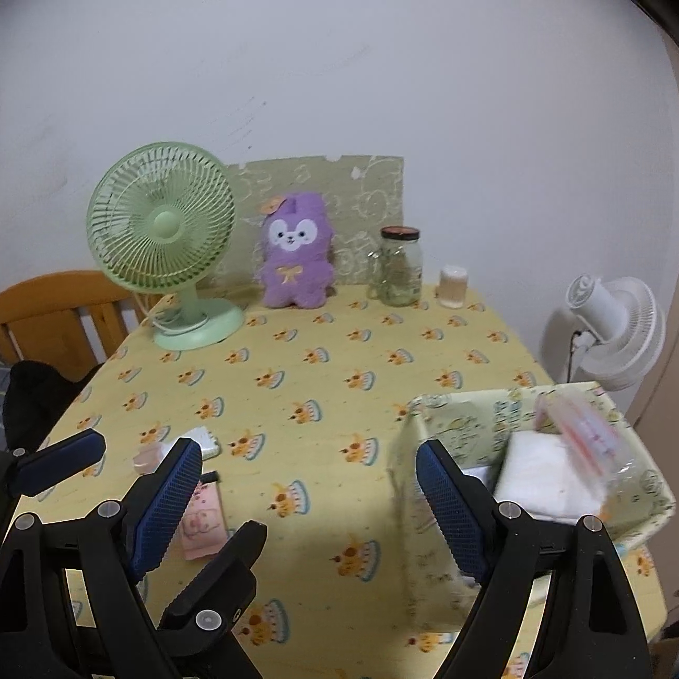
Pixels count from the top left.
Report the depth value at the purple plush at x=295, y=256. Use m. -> About 0.553 meters
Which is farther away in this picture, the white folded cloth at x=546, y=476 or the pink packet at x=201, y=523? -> The pink packet
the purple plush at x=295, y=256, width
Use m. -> About 0.121 meters
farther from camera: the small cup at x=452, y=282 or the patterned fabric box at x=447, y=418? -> The small cup
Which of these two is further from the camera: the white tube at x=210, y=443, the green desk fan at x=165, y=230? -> The green desk fan
